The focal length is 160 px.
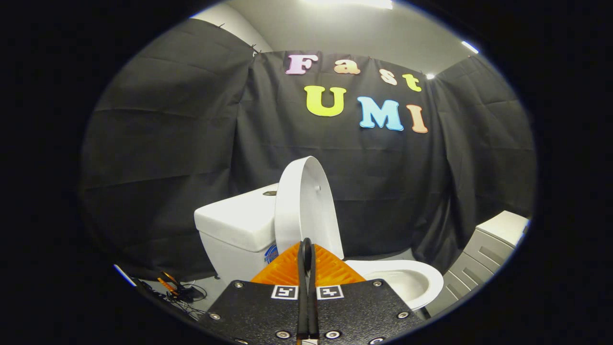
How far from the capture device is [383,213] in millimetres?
1085

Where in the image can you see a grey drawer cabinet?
[489,254]

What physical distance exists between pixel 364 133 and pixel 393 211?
0.719 m

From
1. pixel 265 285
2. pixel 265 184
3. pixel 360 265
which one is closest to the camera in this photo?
pixel 265 285

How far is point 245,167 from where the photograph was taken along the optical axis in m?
0.971

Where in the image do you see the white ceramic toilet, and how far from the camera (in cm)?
[239,230], 15.8 cm

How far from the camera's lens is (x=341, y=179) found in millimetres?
1073

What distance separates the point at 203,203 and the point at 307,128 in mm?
897

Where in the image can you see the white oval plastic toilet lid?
(306,201)

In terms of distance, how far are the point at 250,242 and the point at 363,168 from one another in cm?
103.3

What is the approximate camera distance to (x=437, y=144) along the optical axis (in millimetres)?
1036

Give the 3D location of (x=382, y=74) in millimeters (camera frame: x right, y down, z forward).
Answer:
(693, -1176, 1090)

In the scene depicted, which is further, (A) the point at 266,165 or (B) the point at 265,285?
(A) the point at 266,165

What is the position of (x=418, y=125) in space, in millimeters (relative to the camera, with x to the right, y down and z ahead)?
(944, -543, 1076)

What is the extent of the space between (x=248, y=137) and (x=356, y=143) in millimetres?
760

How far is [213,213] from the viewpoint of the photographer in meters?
0.182

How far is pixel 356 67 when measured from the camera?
110.1 centimetres

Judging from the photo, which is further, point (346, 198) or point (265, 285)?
point (346, 198)

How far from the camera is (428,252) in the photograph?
927mm

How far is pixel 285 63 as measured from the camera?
105.5 cm
